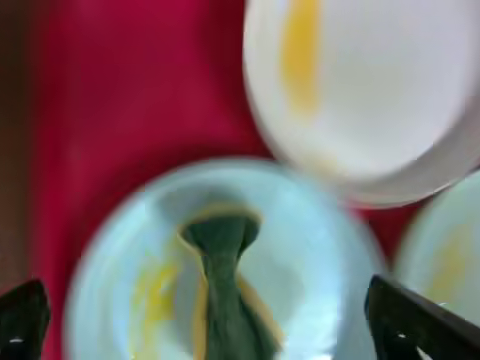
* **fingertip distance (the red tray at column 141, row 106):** 0.134m
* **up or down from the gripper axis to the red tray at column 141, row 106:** up
